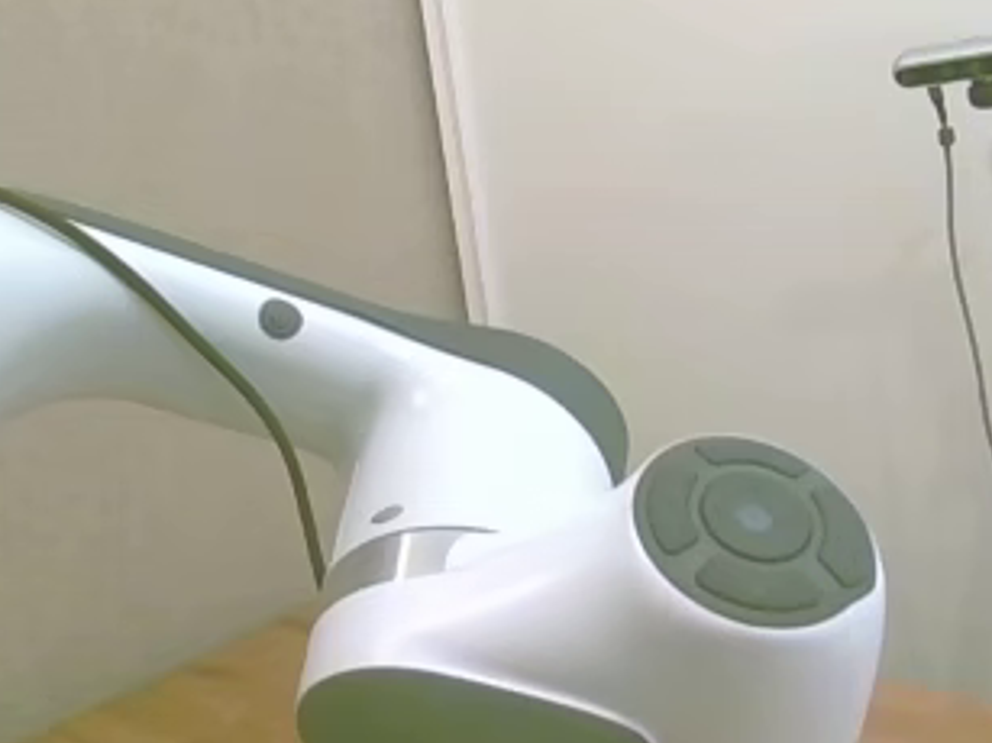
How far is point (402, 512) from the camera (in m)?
0.397
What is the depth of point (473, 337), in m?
0.446
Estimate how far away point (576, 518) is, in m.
0.363
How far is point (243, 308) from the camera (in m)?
0.412
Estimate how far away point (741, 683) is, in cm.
34.5
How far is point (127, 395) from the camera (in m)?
0.425
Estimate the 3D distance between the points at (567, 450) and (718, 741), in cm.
11.2
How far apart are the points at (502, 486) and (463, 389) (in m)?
0.045
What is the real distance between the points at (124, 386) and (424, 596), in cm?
13.4
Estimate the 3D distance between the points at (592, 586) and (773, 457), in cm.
6.6
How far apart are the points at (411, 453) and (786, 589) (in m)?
0.140
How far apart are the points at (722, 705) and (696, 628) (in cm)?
3.0
